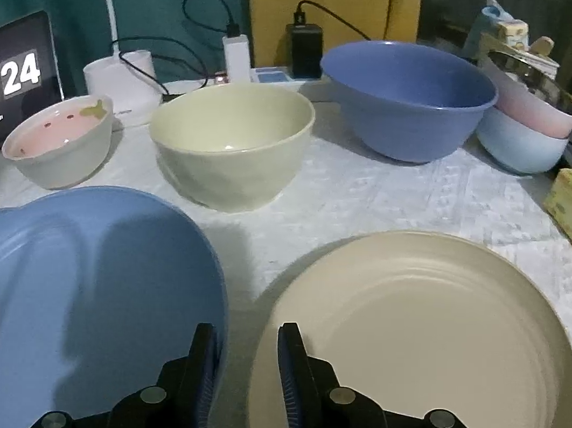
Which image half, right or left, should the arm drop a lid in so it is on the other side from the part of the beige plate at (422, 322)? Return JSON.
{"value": "left"}
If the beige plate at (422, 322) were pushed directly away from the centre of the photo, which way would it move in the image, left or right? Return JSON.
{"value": "right"}
